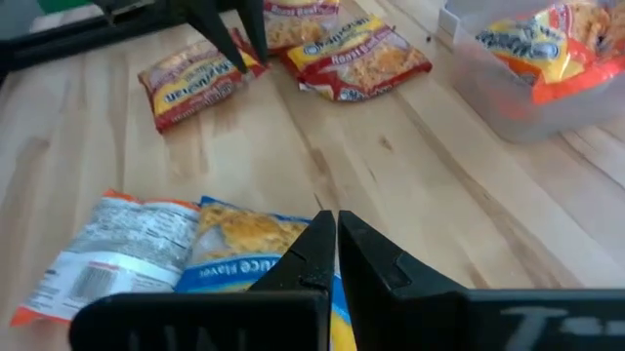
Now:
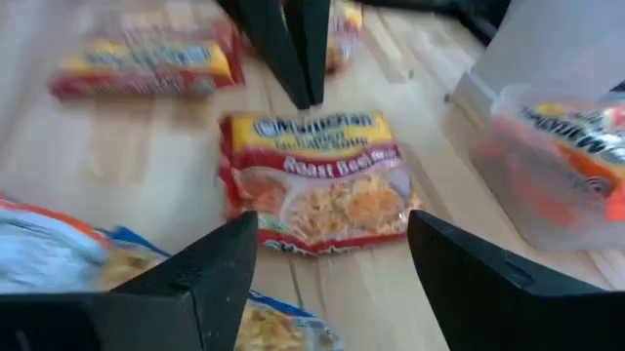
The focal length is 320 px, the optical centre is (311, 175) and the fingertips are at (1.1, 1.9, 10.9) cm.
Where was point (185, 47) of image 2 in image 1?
[222, 60]
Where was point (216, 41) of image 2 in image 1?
[238, 48]
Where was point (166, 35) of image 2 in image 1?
[204, 60]
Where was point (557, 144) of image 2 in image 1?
[500, 55]
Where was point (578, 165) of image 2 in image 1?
[514, 67]
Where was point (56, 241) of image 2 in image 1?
[171, 213]
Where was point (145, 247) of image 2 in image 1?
[219, 203]
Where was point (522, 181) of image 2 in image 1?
[488, 92]
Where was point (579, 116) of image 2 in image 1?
[518, 26]
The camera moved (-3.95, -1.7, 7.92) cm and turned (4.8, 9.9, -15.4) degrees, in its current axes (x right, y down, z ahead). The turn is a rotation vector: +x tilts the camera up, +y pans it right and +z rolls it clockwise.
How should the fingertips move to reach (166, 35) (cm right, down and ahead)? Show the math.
Match in image 1: (204, 60)
Lens distortion: too large to triangulate
Depth by eye ≈ 27.5 cm
Right of the camera ≈ -12.6 cm
Down from the camera ≈ -12.2 cm
From the fingertips = (right, down, depth) - fingertips = (-12.6, -12.2, 27.5) - (1.1, 1.9, 10.9) = (-13.7, -14.1, 16.6) cm
Between the fingers? no
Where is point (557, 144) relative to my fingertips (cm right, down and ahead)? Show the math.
Match in image 1: (500, 55)
Lens distortion: small
Corrected for the turn = (500, 55) rotated by (-4.8, -9.9, 15.4) degrees = (448, 135)
Shift in x = 448 - 557 = -109 px
Pixels from centre = 448 - 311 = 137 px
Depth = (focal length · move right - pixels from centre · move ahead) / shift = (320 · (-3.95) - 137 · 7.92) / (-109) = (-1264 - 1085.04) / (-109) = -2349.04 / (-109) = 21.6 cm
Right of the camera ≈ 16.8 cm
Down from the camera ≈ -2.1 cm
From the fingertips = (right, down, depth) - fingertips = (16.8, -2.1, 21.6) - (1.1, 1.9, 10.9) = (15.7, -4.0, 10.7) cm
Between the fingers? no
